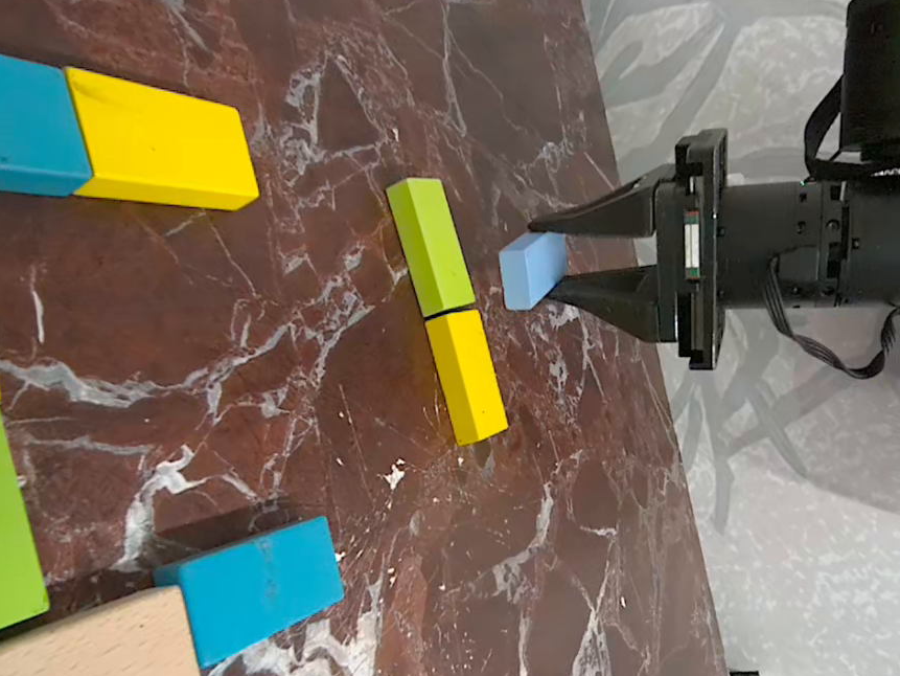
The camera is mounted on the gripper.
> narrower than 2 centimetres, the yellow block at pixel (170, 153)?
no
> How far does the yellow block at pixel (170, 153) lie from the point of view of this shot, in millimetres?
223
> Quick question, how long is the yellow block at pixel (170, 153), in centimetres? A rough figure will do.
6
